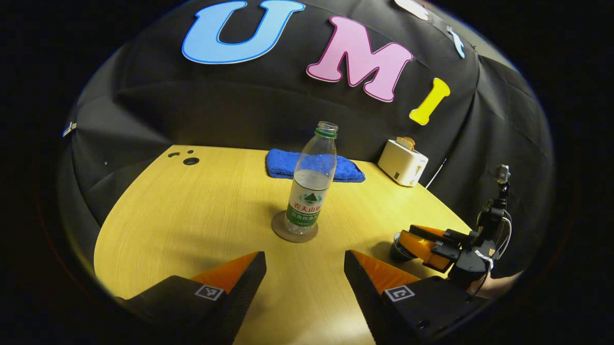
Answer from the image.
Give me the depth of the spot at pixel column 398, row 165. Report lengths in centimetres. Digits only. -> 62.3
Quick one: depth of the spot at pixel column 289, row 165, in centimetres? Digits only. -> 47.8
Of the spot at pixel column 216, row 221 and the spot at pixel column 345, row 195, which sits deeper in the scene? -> spot at pixel column 345, row 195
